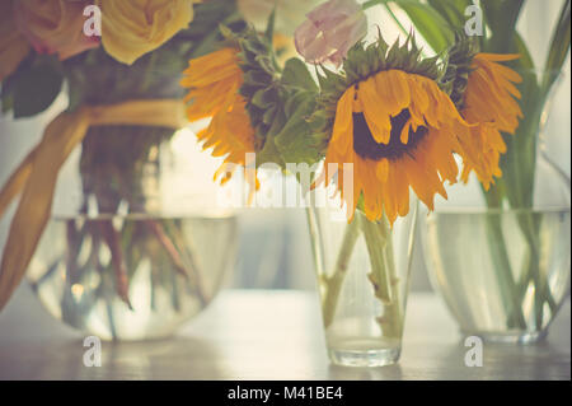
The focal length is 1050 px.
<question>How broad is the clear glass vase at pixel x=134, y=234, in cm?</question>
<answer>17.6 cm</answer>
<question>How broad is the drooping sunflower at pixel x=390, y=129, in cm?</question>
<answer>13.5 cm</answer>
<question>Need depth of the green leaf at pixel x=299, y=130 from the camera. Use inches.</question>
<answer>32.5 in</answer>
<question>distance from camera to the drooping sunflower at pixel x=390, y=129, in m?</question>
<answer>0.786 m</answer>
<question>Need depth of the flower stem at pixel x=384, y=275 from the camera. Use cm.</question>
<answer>86.2 cm</answer>
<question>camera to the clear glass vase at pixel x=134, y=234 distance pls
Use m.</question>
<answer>0.995 m</answer>
